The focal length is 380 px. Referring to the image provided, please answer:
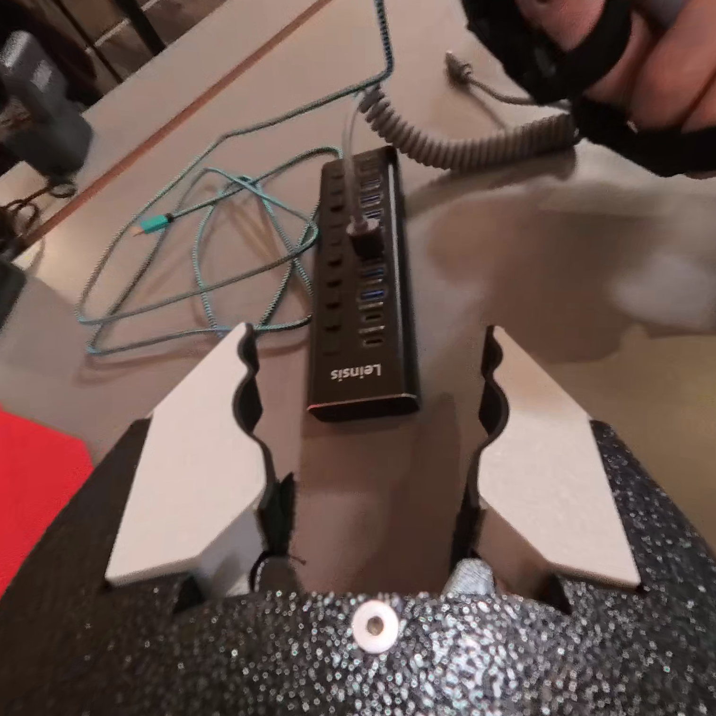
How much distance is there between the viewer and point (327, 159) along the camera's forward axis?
288 mm

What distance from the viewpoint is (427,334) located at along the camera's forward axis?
0.646ft

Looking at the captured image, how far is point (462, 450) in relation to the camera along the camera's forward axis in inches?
6.53

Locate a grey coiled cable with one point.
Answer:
(447, 144)

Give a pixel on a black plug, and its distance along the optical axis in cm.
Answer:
[365,236], 18.4 cm

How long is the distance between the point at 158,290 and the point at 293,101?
0.204m

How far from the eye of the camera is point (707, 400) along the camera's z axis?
14.5 centimetres

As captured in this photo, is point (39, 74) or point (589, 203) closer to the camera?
point (589, 203)

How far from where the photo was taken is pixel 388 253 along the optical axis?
7.74 inches

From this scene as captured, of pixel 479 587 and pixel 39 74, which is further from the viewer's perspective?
pixel 39 74

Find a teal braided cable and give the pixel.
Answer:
[197, 252]

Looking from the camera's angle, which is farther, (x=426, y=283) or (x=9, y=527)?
(x=426, y=283)

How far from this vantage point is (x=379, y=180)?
0.223 m

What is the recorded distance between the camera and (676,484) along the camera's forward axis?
136 mm

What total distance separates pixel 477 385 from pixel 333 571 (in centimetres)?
10.3

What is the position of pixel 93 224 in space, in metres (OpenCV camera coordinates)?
(-0.231, -0.119, 0.347)

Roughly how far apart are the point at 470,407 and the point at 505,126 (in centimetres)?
19.3

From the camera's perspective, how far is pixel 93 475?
7.6cm

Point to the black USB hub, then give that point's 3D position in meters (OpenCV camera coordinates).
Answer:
(361, 296), at (0.003, -0.031, 0.190)

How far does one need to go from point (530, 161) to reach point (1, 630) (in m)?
0.278

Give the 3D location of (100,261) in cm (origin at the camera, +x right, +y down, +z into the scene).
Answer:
(-20.4, -7.8, 31.4)
